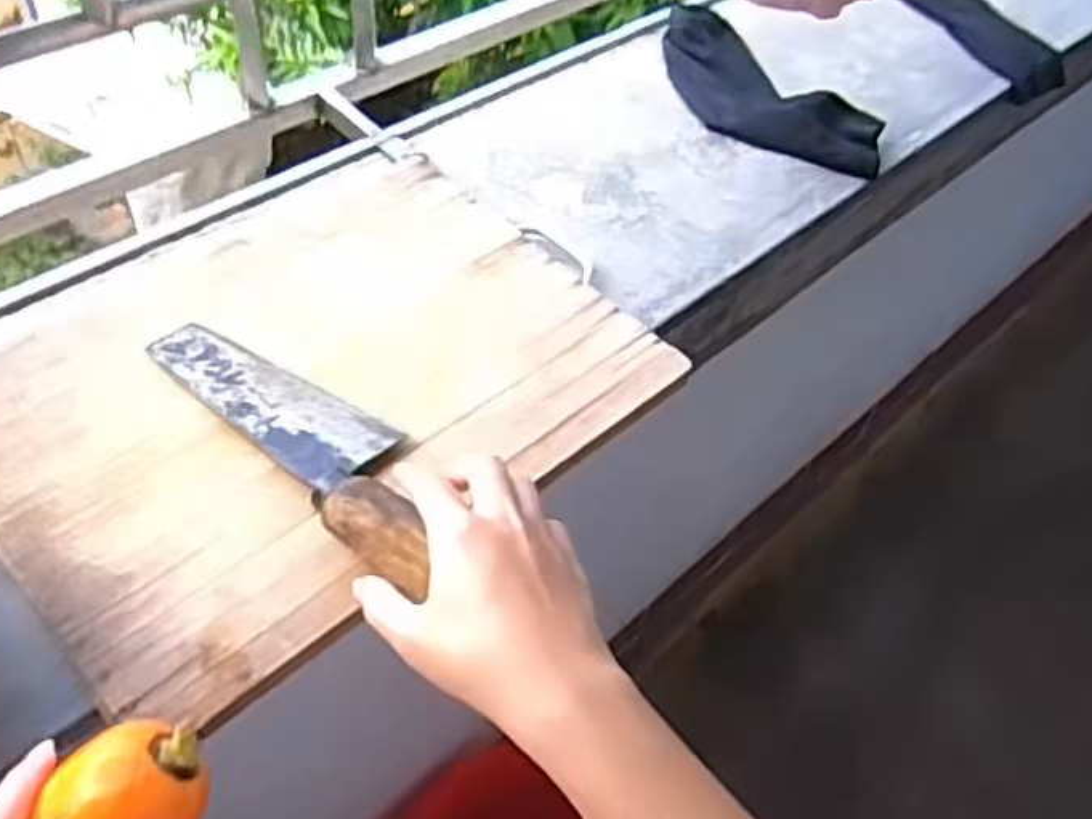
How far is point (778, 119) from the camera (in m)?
0.826
